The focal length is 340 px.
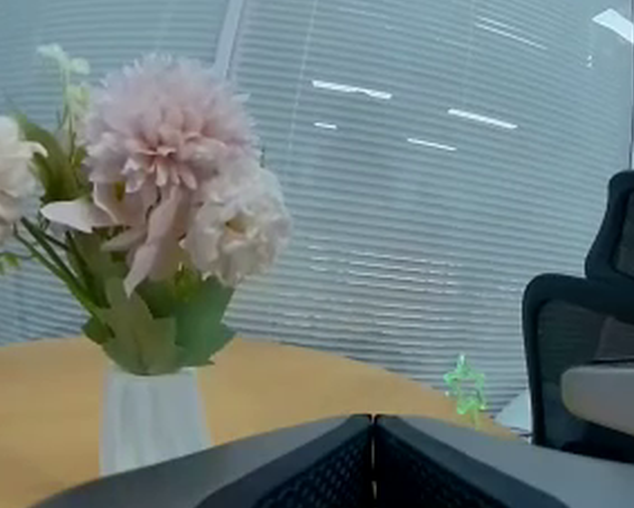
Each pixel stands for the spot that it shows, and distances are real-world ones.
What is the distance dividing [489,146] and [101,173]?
80.7cm

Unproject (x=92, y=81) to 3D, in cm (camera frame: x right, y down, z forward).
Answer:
(-54.1, -39.5, 70.4)

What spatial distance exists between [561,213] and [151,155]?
3.035 ft

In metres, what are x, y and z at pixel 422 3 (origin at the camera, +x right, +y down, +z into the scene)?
(0.227, -0.603, 0.667)

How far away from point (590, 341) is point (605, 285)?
3.52 inches

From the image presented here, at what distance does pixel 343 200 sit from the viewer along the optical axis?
737mm

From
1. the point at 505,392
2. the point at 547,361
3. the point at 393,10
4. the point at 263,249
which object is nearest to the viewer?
the point at 263,249

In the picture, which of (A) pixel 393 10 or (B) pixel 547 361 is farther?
(A) pixel 393 10

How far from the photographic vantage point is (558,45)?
66.3 cm

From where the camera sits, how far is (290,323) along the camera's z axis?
774 mm

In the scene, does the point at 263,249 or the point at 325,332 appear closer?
the point at 263,249

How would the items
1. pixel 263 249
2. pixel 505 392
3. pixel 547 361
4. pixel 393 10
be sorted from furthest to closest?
pixel 505 392
pixel 393 10
pixel 547 361
pixel 263 249

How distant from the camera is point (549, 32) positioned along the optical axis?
0.66 meters

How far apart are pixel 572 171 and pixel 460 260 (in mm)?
402

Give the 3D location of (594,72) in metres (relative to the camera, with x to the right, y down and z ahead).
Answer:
(0.744, -0.515, 0.667)

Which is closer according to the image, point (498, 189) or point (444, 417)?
point (444, 417)

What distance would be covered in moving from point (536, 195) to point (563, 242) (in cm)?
15.3

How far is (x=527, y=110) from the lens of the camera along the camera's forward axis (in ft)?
2.28

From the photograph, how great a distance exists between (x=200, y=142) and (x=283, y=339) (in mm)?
717

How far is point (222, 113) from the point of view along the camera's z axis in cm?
10.9

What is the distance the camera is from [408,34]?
680mm

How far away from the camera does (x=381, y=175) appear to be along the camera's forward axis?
72.7 centimetres

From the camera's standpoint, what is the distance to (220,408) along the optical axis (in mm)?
498
